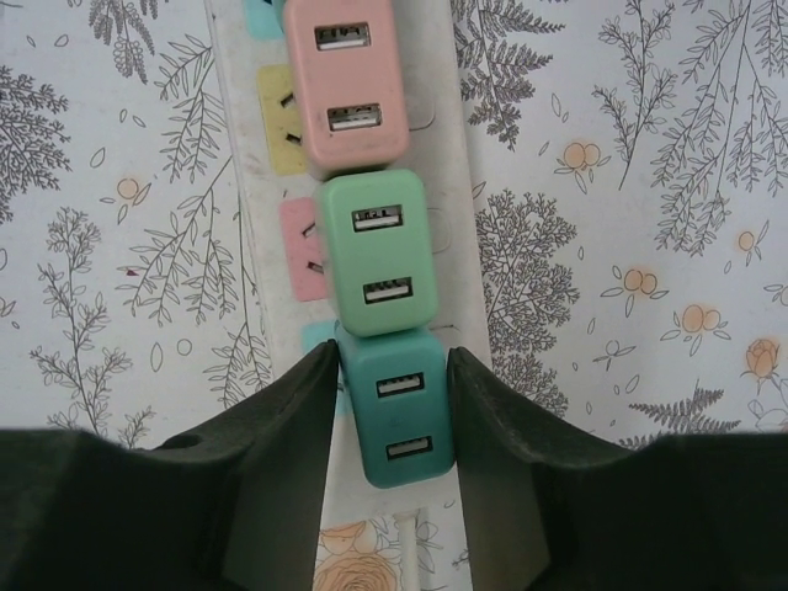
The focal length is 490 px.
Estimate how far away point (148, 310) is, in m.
0.184
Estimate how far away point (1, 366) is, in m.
0.179
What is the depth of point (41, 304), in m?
0.178
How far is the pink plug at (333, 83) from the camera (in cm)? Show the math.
Actual size ~ 2.8 cm
Edges: (294, 89), (401, 74)
Size in the image = sqrt((401 - 294)**2 + (89 - 74)**2) = 108 px
Distance from the camera = focal length * actual size / size in the image = 490 * 2.8 / 108 = 12.7 cm
